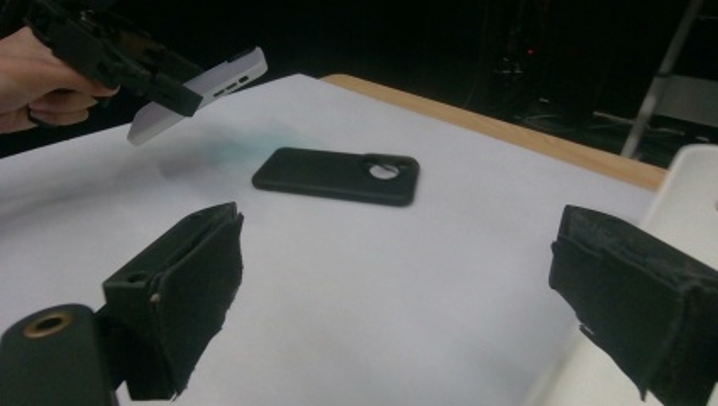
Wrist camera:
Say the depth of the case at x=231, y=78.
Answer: ~32.8cm.
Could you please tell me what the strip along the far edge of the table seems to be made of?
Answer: It seems to be made of light-coloured wood.
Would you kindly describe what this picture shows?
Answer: A black item resembling a phone case with a round opening lies on a white-covered table between two dark gripper jaws, while a hand with another gripper holds a pale, phone-like item at the upper left.
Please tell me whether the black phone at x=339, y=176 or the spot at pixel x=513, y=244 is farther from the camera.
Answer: The black phone at x=339, y=176.
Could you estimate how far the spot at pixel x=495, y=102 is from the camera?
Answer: ~174.0cm.
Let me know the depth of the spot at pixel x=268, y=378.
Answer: ~21.4cm.
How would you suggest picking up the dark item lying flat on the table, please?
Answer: I would suggest gripping it gently by its two long edges, since it is thin and lies flat on the surface.
